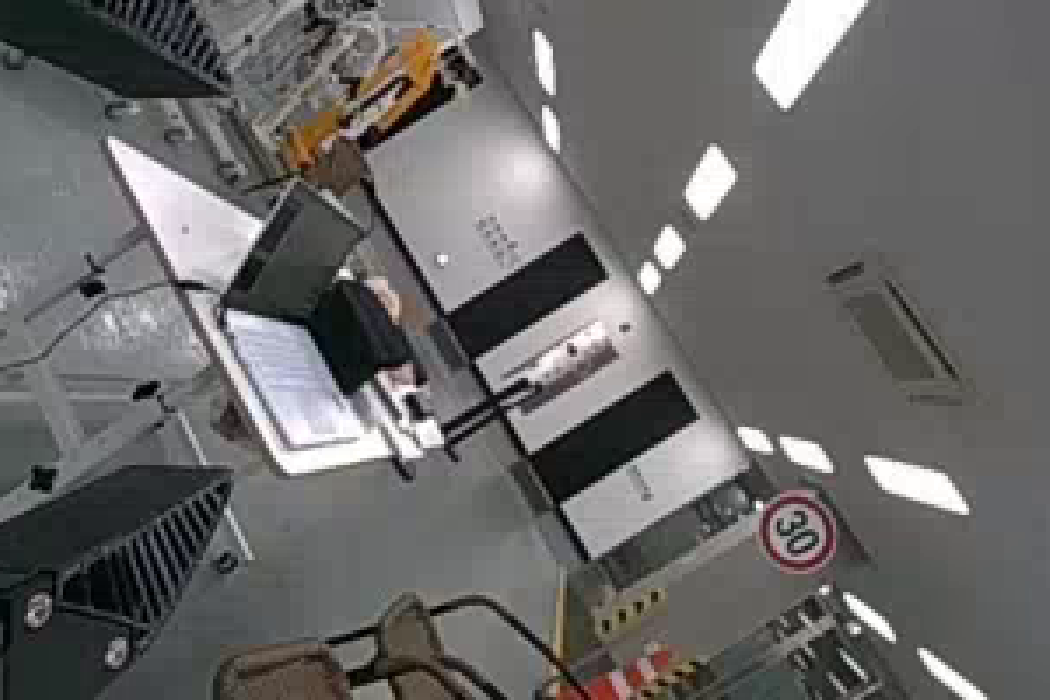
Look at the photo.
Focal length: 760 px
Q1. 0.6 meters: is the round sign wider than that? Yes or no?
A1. no

